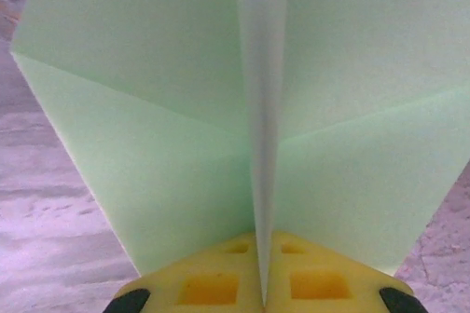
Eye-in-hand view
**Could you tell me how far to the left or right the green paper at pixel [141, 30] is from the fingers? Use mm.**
Should be 28 millimetres left.

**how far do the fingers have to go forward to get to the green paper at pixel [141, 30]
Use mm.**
About 14 millimetres.

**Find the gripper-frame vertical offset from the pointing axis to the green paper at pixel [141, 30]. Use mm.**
The green paper at pixel [141, 30] is 53 millimetres up.

